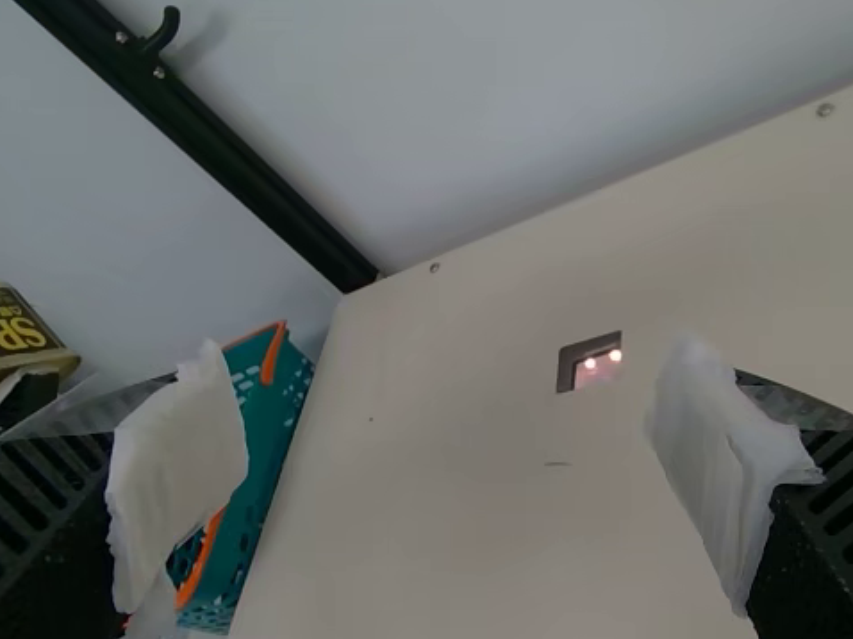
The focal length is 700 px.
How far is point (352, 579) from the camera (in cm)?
64.2
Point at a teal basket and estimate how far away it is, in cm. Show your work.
Position in the image: (270, 373)
Edge pixels: (197, 628), (279, 323)
Size in the image = sqrt((279 - 197)^2 + (628 - 323)^2) = 316 px
Actual size ≈ 36.9 cm
Depth = focal length * actual size / size in the image = 700 * 36.9 / 316 = 81.7 cm
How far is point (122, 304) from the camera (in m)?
1.087
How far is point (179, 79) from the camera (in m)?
0.735
